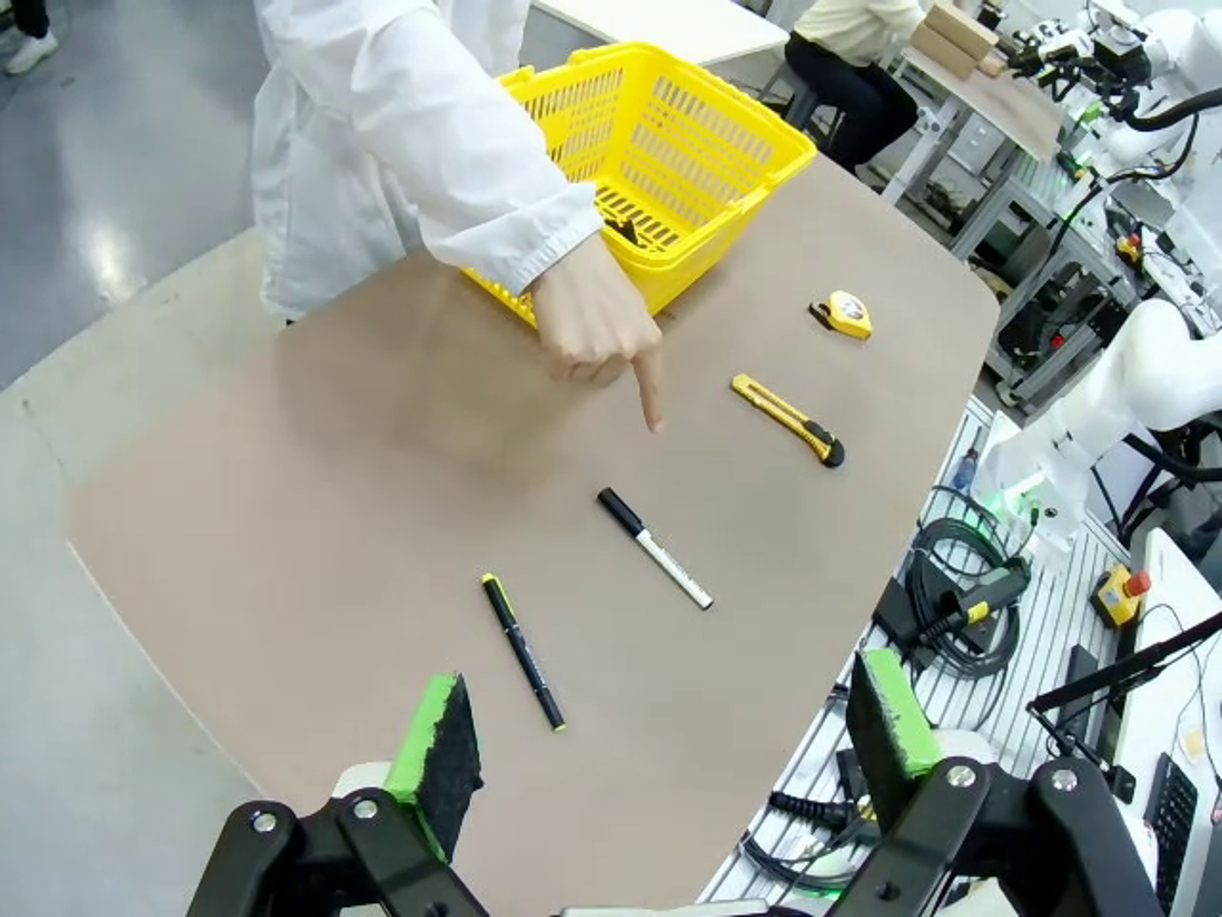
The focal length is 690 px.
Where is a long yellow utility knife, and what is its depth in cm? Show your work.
Pixel: (829, 449)
Opposite edges: (738, 375), (842, 461)
Span in the image = √((842 − 738)² + (461 − 375)²) = 135 px
Physical span ≈ 14.6 cm
Distance from the camera = focal length × physical span / span in the image = 690 × 14.6 / 135 = 74.6 cm
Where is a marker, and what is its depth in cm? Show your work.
Pixel: (608, 497)
Opposite edges: (602, 492), (709, 607)
Span in the image = √((709 − 602)² + (607 − 492)²) = 157 px
Physical span ≈ 13.7 cm
Distance from the camera = focal length × physical span / span in the image = 690 × 13.7 / 157 = 60.2 cm
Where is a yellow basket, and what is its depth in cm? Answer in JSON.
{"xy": [680, 153], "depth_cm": 77.2}
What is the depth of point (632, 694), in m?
0.536
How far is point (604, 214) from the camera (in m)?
0.792
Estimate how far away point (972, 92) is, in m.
1.724
